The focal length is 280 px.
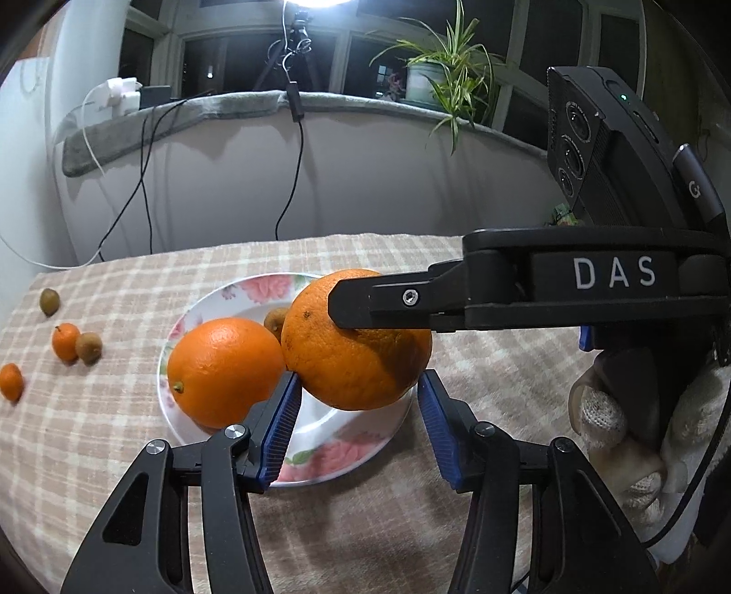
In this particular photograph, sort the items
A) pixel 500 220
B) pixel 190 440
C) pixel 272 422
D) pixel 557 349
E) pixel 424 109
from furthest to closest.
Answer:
pixel 500 220 → pixel 424 109 → pixel 557 349 → pixel 190 440 → pixel 272 422

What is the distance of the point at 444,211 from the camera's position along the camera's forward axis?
1.863 ft

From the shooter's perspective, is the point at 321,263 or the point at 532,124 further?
the point at 532,124

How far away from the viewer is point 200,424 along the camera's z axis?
0.443ft

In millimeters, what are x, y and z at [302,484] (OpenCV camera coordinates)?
(-28, 89, 115)

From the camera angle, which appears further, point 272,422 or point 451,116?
point 451,116

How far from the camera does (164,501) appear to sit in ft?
0.146

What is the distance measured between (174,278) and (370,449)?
27.3cm

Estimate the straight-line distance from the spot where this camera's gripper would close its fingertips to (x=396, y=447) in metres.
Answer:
0.075

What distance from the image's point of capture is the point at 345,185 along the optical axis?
47.4cm

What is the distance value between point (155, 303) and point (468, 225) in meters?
0.626

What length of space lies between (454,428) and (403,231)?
535mm

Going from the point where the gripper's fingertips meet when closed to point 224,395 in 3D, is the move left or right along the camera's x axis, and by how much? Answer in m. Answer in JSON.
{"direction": "left", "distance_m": 0.066}

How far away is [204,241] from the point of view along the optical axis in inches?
17.92

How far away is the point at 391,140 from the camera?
0.434 metres

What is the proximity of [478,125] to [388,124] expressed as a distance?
19.3cm

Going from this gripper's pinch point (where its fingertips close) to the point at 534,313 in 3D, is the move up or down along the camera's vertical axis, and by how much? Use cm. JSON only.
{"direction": "up", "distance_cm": 3.3}

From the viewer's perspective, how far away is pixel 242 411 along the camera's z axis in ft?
0.425

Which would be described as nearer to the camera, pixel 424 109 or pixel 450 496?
pixel 450 496

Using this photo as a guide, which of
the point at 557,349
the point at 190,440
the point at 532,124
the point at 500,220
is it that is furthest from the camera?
the point at 532,124

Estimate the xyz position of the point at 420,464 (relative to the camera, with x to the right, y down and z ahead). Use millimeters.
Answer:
(40, 105, 158)

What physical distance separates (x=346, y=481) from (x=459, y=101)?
18.15 inches

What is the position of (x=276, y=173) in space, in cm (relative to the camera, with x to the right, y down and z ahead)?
(-13.9, -21.8, 42.1)

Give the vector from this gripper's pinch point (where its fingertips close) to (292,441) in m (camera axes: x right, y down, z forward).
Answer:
(-0.040, 0.049, 0.022)

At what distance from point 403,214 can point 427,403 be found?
0.498 m

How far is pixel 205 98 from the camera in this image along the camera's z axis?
29.3cm

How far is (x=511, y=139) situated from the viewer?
0.471 meters
